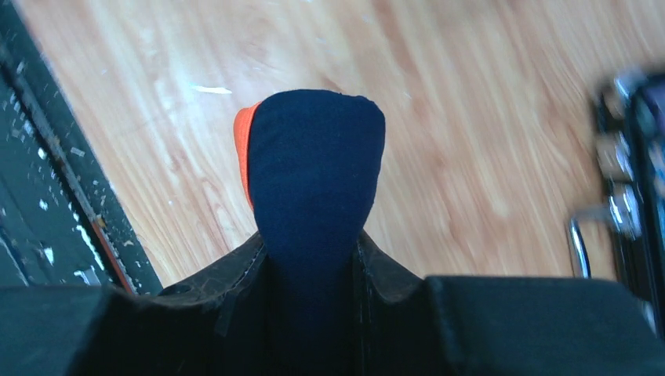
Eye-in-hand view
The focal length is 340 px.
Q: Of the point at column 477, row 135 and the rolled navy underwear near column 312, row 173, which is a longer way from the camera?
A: the point at column 477, row 135
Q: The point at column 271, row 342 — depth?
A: 9.4 cm
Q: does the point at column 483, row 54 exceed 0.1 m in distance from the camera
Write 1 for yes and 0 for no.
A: 1
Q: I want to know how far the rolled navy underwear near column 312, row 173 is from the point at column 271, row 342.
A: 4.9 cm
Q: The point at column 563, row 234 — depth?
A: 29.0 cm
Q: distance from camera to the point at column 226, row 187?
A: 28.2 cm
